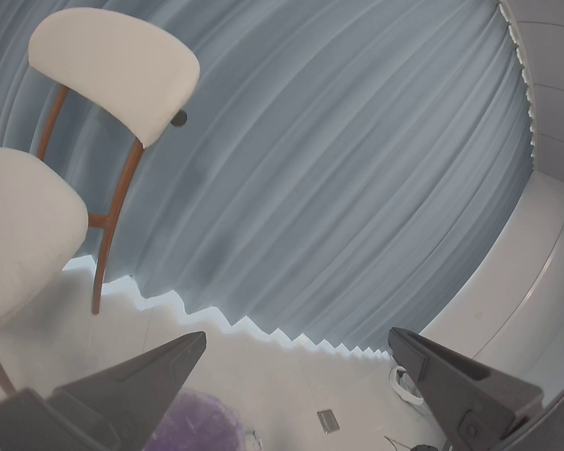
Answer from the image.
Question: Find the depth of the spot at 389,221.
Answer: 32.0in.

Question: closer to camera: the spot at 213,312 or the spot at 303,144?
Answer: The spot at 303,144.

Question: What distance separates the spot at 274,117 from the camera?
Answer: 21.6in.

